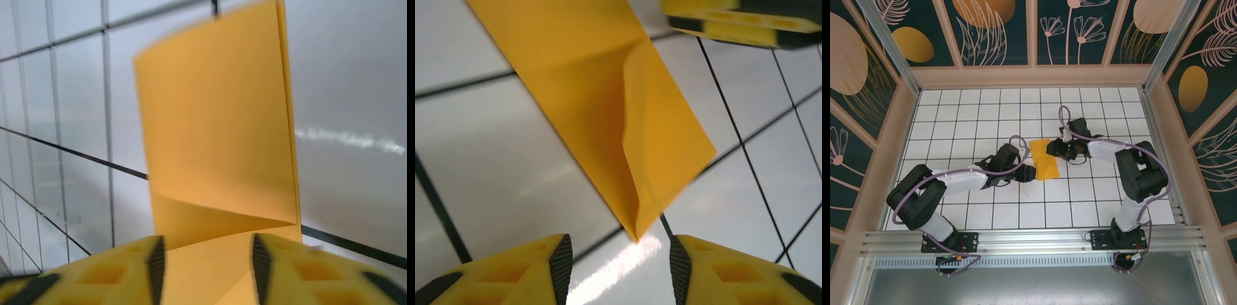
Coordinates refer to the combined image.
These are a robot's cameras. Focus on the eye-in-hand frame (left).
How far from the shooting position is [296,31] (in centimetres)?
9.6

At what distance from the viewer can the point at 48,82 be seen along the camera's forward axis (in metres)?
0.256

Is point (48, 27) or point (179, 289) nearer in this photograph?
point (179, 289)

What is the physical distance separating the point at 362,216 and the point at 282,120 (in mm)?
46

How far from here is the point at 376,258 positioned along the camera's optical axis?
89mm

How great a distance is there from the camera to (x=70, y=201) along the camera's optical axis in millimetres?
260

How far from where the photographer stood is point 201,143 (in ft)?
0.439

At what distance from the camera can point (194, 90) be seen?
0.433 ft

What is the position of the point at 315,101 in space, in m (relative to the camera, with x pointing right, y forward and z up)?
(0.042, 0.095, 0.020)

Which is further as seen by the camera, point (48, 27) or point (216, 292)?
point (48, 27)

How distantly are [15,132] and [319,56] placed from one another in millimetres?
415

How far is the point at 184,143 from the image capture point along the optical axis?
0.466 ft

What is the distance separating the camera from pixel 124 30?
6.45 inches

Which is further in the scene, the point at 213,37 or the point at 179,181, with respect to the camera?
the point at 179,181

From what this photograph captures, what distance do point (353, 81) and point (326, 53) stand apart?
0.047 ft

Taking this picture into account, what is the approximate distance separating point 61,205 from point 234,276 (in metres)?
0.227

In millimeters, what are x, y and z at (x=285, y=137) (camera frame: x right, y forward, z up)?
(34, 104, 7)
